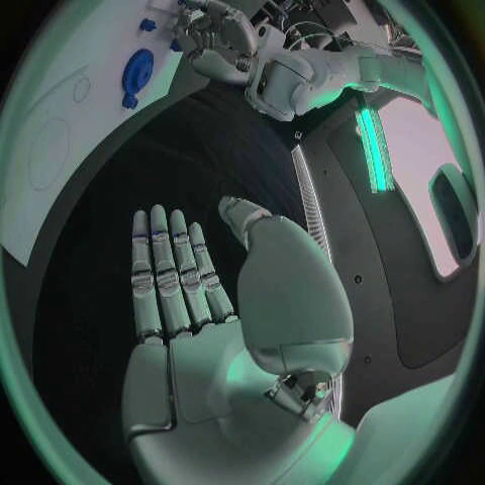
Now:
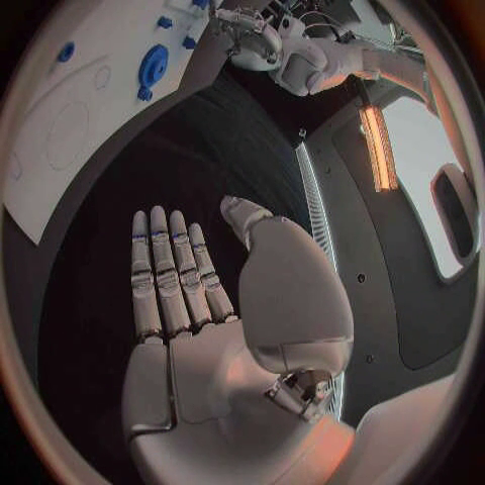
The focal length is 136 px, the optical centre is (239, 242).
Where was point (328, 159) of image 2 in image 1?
[324, 160]
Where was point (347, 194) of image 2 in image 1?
[343, 195]
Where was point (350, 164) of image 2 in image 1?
[345, 165]
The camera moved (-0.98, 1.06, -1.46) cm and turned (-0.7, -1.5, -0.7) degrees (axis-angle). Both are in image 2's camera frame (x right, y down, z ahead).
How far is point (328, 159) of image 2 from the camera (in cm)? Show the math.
In image 1: (324, 160)
Lens distortion: too large to triangulate
Estimated depth ~ 198.0 cm
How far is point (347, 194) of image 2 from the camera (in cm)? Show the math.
In image 1: (343, 195)
Lens distortion: too large to triangulate
Estimated depth ~ 157.7 cm
